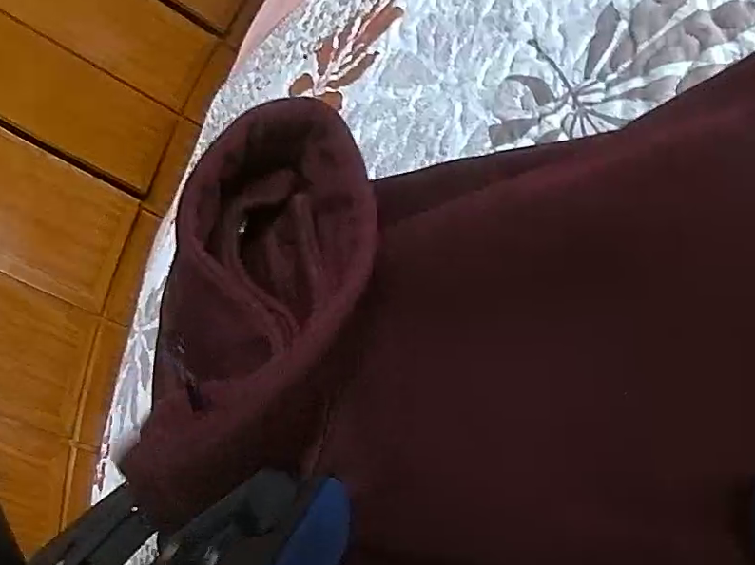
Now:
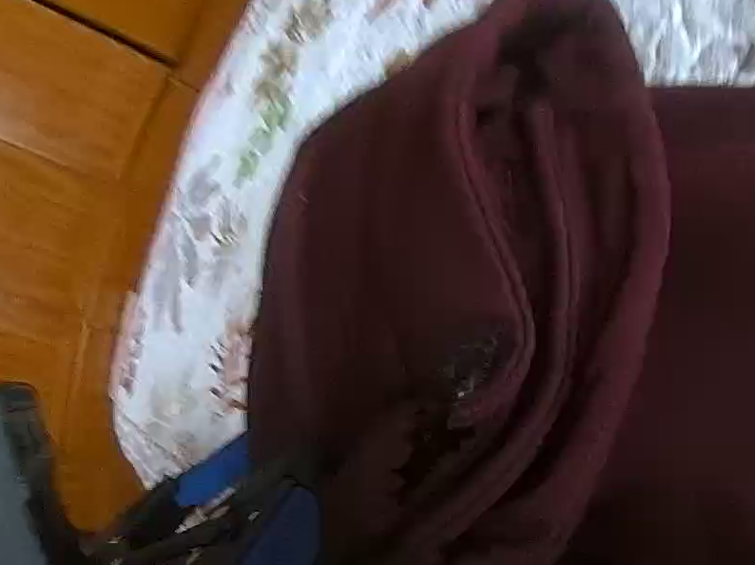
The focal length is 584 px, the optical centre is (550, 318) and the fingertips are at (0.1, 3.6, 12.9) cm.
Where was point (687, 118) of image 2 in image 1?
[420, 189]
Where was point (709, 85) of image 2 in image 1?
[452, 162]
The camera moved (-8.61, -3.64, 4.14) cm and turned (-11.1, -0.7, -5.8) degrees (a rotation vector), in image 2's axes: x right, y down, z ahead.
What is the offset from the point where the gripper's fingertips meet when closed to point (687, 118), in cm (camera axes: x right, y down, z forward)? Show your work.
In image 1: (420, 189)
Lens distortion: small
Corrected for the turn = (420, 189) rotated by (11.1, 0.7, 5.8) degrees = (440, 51)
Disparity in x = 440 - 687 = -247 px
Pixels from centre = 440 - 550 = -110 px
Depth = (focal length * move right - pixels from centre * move ahead) / disparity = (584 * (-8.61) - (-110) * 4.14) / (-247) = (-5028.24 - (-455.4)) / (-247) = -4572.84 / (-247) = 18.5 cm
Right of the camera ~ 4.6 cm
Down from the camera ~ -6.8 cm
From the fingertips = (right, down, depth) - fingertips = (4.6, -6.8, 18.5) - (0.1, 3.6, 12.9) = (4.5, -10.4, 5.6) cm
Between the fingers? no
